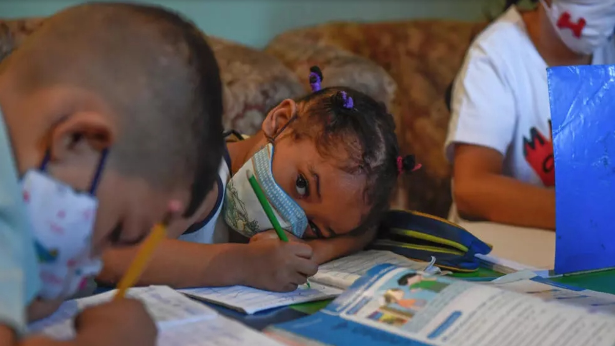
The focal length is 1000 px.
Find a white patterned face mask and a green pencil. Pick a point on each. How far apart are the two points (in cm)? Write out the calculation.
White patterned face mask: pixel (62, 231), depth ≈ 88.1 cm
Green pencil: pixel (267, 209), depth ≈ 119.1 cm
Difference in the image plane ≈ 16.8 cm
Depth difference = 119.1 − 88.1 = 31.0 cm
Total distance = √(difference in the image plane² + depth difference²) = √(16.8² + 31.0²) = 35.3 cm
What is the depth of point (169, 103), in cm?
88.0
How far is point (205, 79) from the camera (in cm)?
90.6
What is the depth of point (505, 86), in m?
1.578
